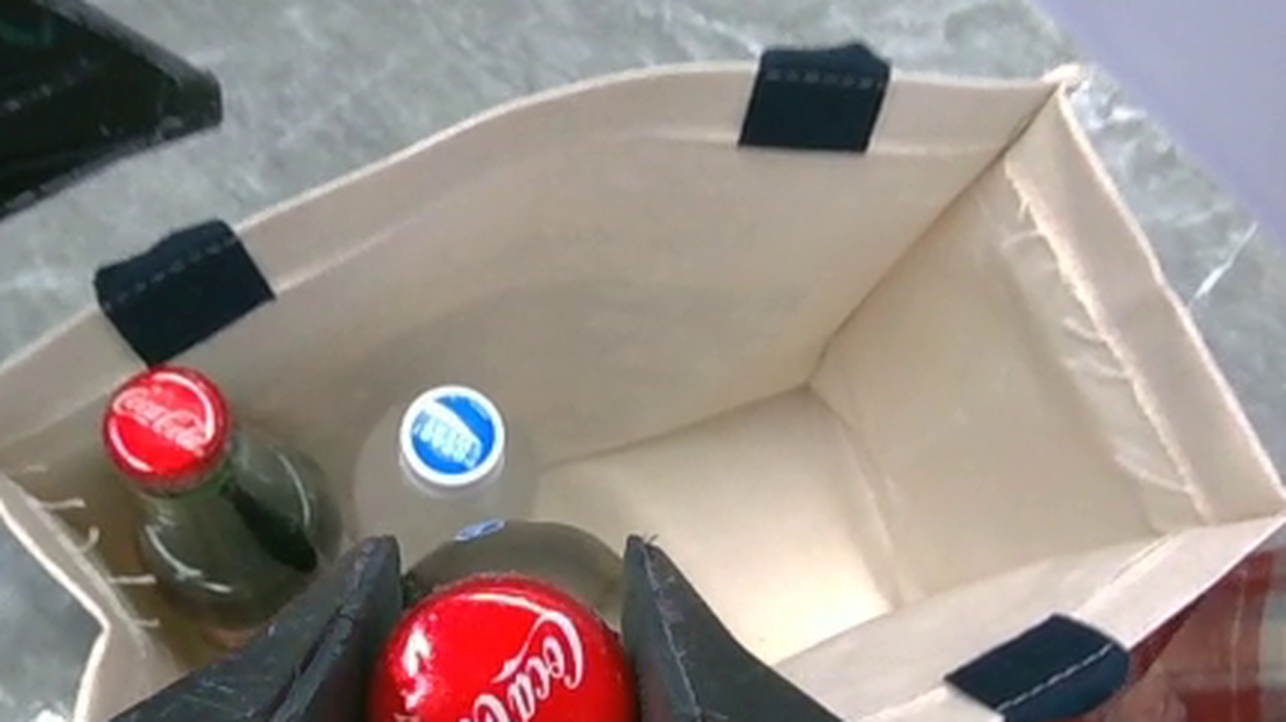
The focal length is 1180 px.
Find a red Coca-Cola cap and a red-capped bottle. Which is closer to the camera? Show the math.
Red Coca-Cola cap: pixel (505, 711), depth ≈ 9.0 cm
Red-capped bottle: pixel (240, 523), depth ≈ 30.5 cm
Compare the depths: 9.0 < 30.5
Answer: red Coca-Cola cap
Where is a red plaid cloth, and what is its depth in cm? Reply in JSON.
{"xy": [1227, 687], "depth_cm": 52.0}
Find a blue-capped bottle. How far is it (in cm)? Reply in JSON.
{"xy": [446, 469], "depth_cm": 33.2}
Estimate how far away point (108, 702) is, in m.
0.268
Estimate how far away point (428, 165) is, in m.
0.315
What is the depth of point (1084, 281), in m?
0.342
